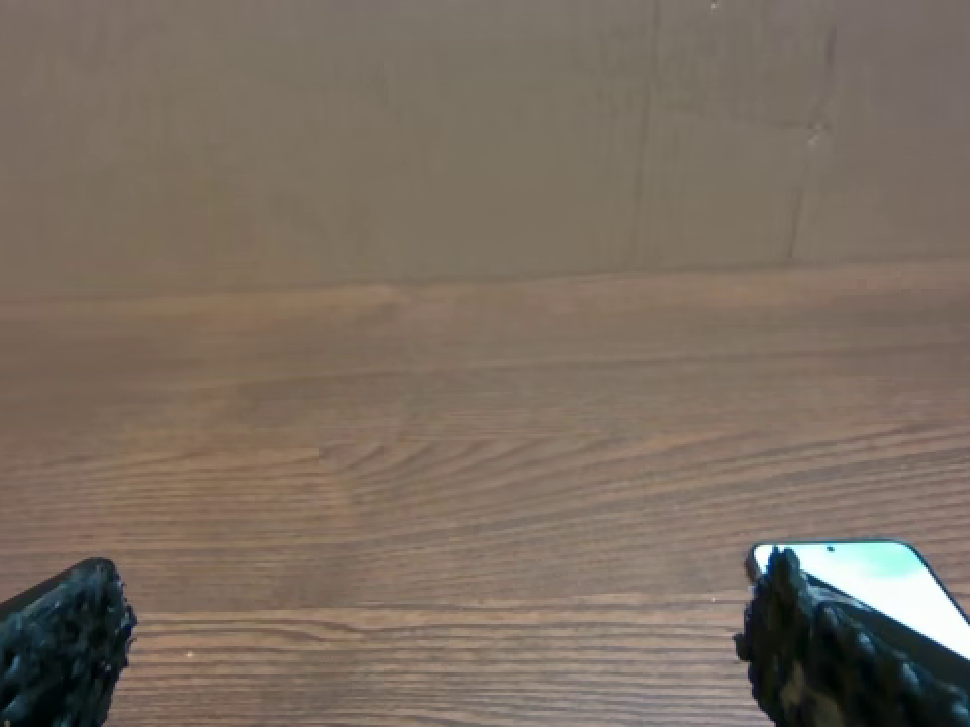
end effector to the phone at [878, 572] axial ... 14.9 centimetres.
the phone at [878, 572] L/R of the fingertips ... Right.
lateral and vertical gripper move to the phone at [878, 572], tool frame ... 19.1 centimetres to the right, 13.7 centimetres down.
